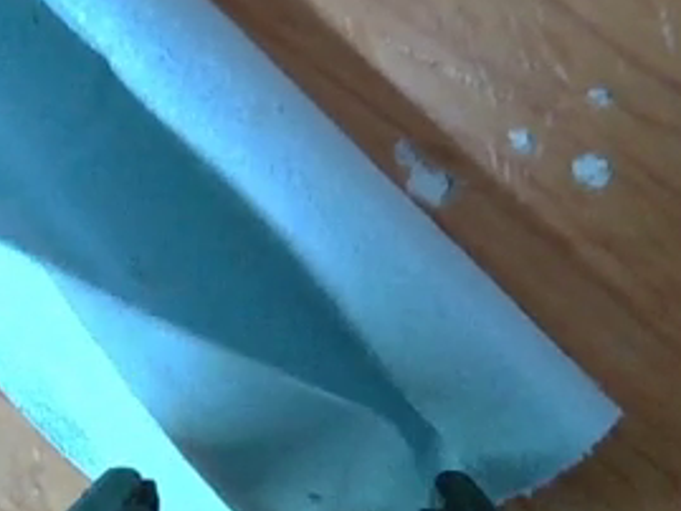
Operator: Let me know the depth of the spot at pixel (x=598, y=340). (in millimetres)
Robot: Approximately 92 millimetres
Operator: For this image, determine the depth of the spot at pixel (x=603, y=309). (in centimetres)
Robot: Approximately 9.1 centimetres
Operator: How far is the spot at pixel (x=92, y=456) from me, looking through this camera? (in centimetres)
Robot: Approximately 12.0 centimetres
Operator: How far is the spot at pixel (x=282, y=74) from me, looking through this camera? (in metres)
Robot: Approximately 0.093 metres
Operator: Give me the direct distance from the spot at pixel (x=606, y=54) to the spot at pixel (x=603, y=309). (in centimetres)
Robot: Approximately 2.3 centimetres
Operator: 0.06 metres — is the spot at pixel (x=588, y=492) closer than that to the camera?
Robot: No
